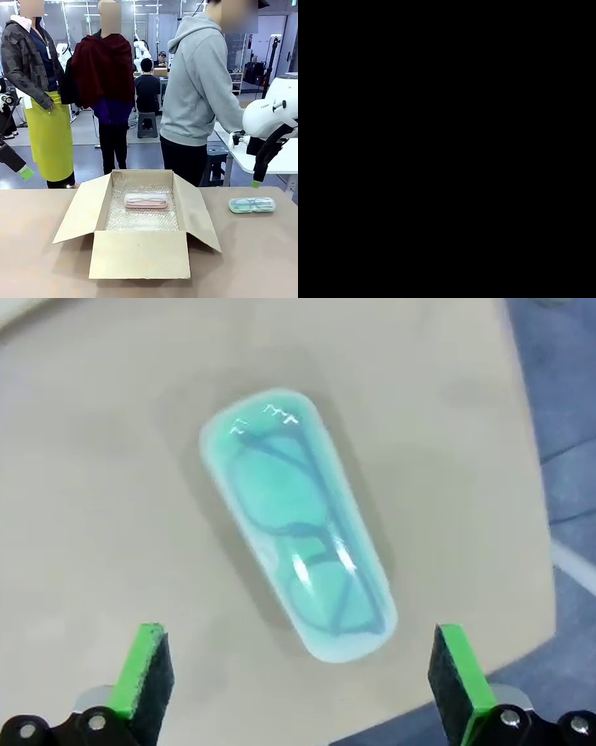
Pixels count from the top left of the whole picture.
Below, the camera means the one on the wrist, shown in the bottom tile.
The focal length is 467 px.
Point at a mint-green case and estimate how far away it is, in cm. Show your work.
Position in the image: (296, 536)
Edge pixels: (253, 554), (354, 500)
Size in pixels = √((354 − 253)² + (554 − 500)²) = 115 px
Actual size ≈ 6.2 cm
Distance from the camera = focal length × actual size / size in pixels = 467 × 6.2 / 115 = 25.2 cm
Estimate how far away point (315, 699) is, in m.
0.319
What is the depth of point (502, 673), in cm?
156.5
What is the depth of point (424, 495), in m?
0.281
